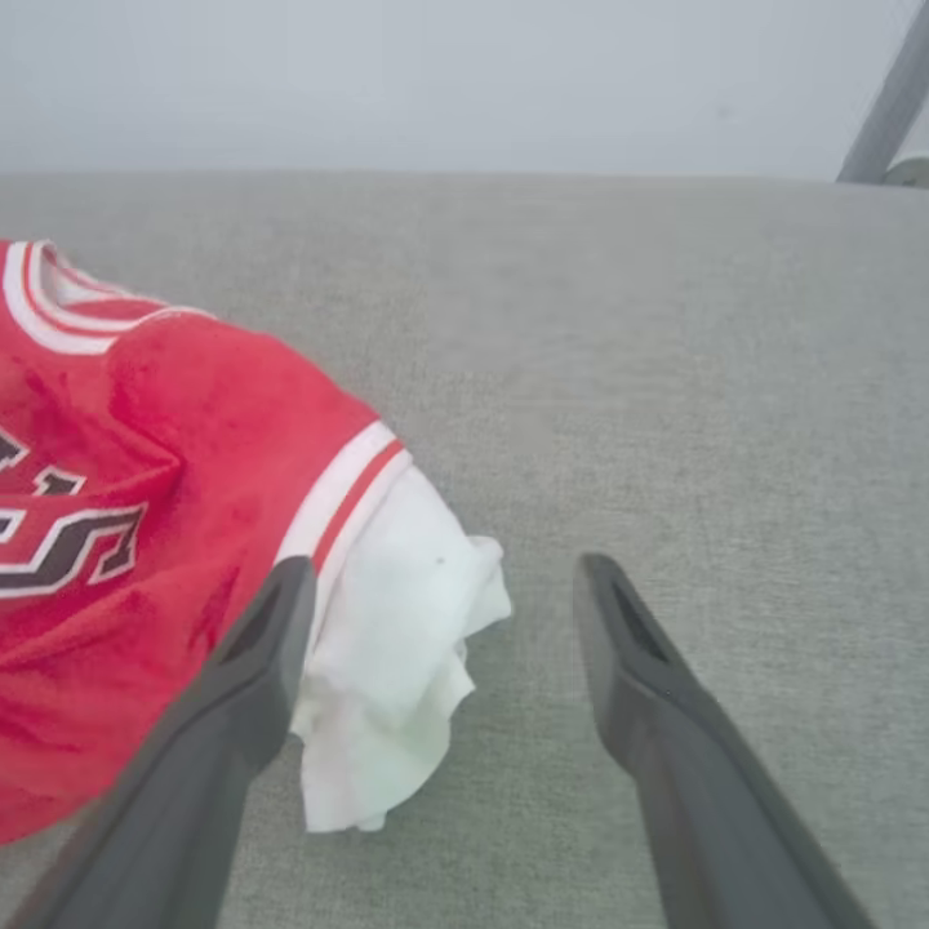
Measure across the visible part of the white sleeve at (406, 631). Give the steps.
Actual size ≈ 9.4 cm
Endpoints: (314, 831), (457, 522)
Size in pixels = √((457 − 314)² + (831 − 522)²) = 340 px
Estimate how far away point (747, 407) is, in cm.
24.6
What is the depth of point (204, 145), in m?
0.49
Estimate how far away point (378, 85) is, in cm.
44.6
